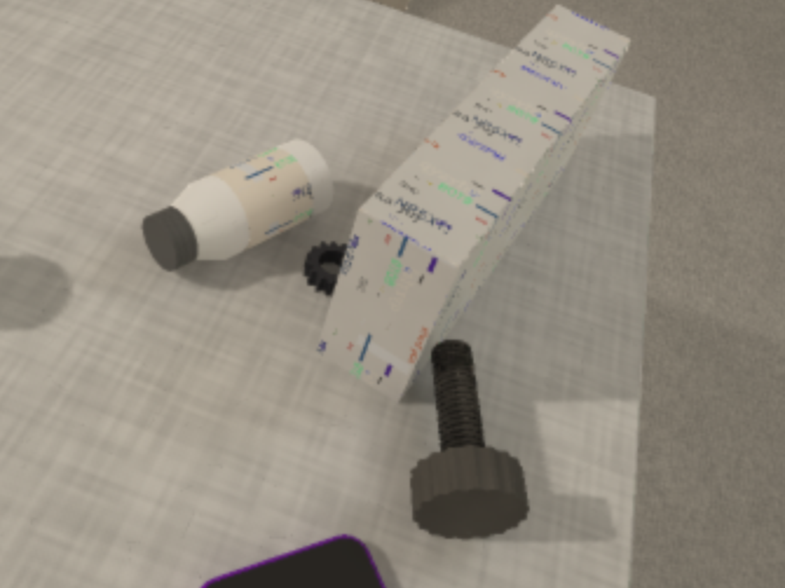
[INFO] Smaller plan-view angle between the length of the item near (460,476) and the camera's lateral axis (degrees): 87
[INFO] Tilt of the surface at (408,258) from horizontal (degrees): 90
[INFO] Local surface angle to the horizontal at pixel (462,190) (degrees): 0
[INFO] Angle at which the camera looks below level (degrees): 48
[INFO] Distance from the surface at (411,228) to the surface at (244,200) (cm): 11.2
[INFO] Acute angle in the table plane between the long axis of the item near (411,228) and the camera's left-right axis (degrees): 60
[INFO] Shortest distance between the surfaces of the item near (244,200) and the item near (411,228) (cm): 4.3
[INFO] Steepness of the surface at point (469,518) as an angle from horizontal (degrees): 90
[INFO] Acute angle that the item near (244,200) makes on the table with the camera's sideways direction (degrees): 44
